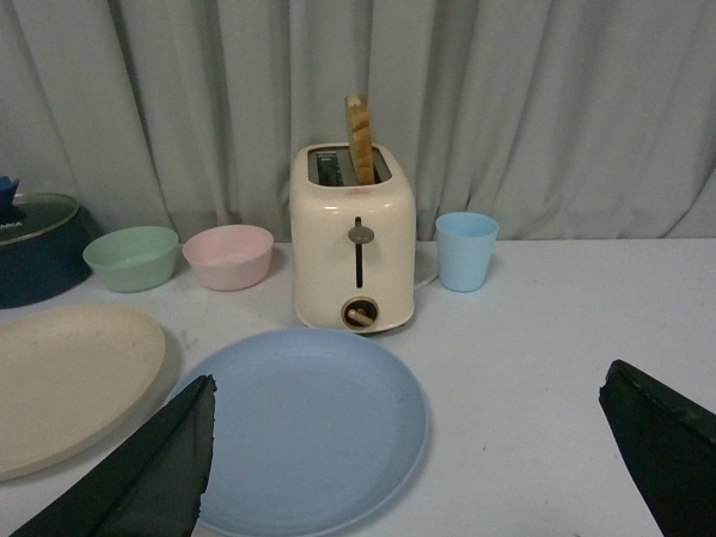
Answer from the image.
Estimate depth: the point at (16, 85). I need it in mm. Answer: Around 587 mm
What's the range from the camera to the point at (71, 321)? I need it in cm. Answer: Around 54.6 cm
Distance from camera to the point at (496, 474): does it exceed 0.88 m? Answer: No
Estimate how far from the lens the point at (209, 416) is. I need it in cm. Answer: Around 9.7 cm
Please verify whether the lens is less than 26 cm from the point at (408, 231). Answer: No
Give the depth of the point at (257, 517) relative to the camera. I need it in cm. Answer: Around 34.3 cm
